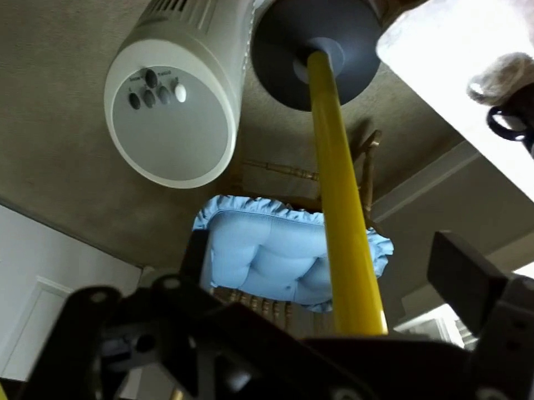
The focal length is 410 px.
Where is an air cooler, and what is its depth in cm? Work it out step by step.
Location: (178, 67)
Edge pixels: (106, 78), (241, 98)
Span in the image = sqrt((241 - 106)^2 + (98 - 78)^2) = 136 px
Real span: about 14.4 cm
Depth = focal length * real span / span in the image = 410 * 14.4 / 136 = 43.4 cm
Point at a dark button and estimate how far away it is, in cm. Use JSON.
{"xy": [134, 99], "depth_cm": 43.1}
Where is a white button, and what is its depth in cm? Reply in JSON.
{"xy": [181, 92], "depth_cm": 41.8}
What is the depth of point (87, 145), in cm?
139.2
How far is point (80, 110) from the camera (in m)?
1.30
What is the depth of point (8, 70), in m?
1.23
